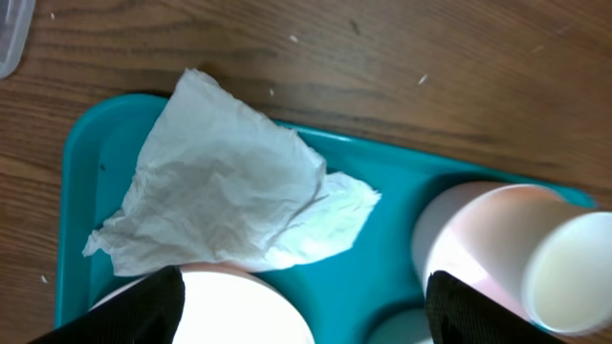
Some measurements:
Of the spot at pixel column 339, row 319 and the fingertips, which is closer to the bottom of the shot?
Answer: The spot at pixel column 339, row 319
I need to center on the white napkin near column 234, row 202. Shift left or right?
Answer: Left
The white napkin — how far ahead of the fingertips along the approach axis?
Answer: Approx. 114 millimeters
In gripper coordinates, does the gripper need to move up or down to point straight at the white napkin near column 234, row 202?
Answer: Down
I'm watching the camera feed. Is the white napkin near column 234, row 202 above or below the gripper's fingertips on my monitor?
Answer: Above
